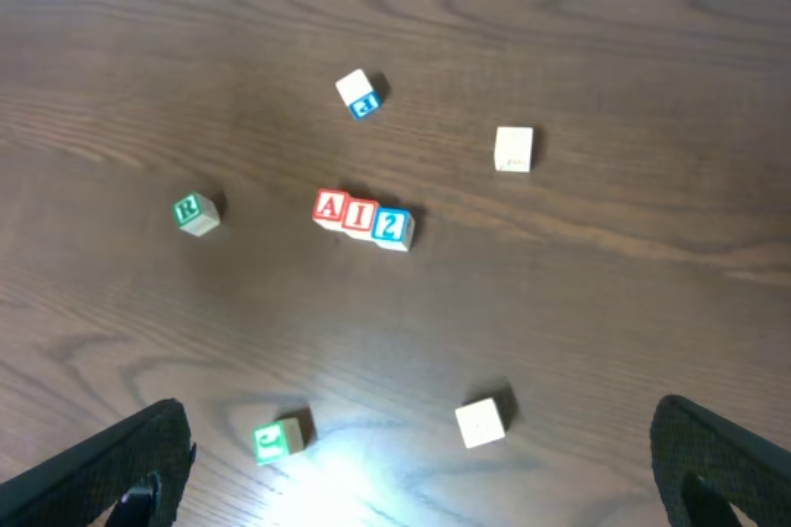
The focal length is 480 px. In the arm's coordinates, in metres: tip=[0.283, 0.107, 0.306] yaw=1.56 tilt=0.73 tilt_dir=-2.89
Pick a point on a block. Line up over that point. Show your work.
Block: at (478, 416)
Spot straight below the gripper: (501, 406)
Gap right in the picture ≈ -0.017 m
Gap up in the picture ≈ -0.007 m
Picture right, in the arm's axes = (cos(yaw), sin(yaw)) = (cos(1.56), sin(1.56)) = (0.011, 1.000)
Picture up, in the arm's axes = (-sin(yaw), cos(yaw)) = (-1.000, 0.011)
Move = gap right * picture right + gap up * picture up = -0.017 * (0.011, 1.000) + (-0.007) * (-1.000, 0.011) = (0.007, -0.017) m
Target = tip + move = (0.283, 0.107) + (0.007, -0.017) = (0.290, 0.090) m
Length of the move = sqrt(0.007^2 + (-0.017)^2) = 0.018 m
Lined up before the move (within 0.02 m)? 0.018 < 0.02, so yes
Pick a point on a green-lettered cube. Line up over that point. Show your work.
Green-lettered cube: at (194, 210)
Spot straight below the gripper: (501, 406)
Gap right in the picture ≈ -0.290 m
Gap up in the picture ≈ 0.183 m
Picture right, in the arm's axes = (cos(yaw), sin(yaw)) = (cos(1.56), sin(1.56)) = (0.011, 1.000)
Picture up, in the arm's axes = (-sin(yaw), cos(yaw)) = (-1.000, 0.011)
Move = gap right * picture right + gap up * picture up = -0.290 * (0.011, 1.000) + 0.183 * (-1.000, 0.011) = (-0.186, -0.288) m
Target = tip + move = (0.283, 0.107) + (-0.186, -0.288) = (0.097, -0.181) m
Length of the move = sqrt((-0.186)^2 + (-0.288)^2) = 0.343 m
Lined up before the move (within 0.02 m)? 0.343 >= 0.02, so no
